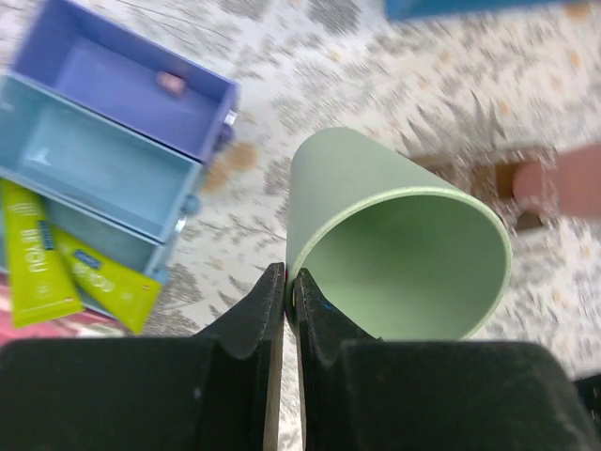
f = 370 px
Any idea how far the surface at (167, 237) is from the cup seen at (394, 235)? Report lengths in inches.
Around 8 in
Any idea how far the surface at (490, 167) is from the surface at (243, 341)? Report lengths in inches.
Around 16 in
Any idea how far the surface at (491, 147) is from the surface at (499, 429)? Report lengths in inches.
Around 19 in
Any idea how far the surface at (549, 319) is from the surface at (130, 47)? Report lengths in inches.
Around 22 in
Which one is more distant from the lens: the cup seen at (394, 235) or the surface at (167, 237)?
The surface at (167, 237)
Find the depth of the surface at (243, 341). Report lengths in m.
Around 0.07 m
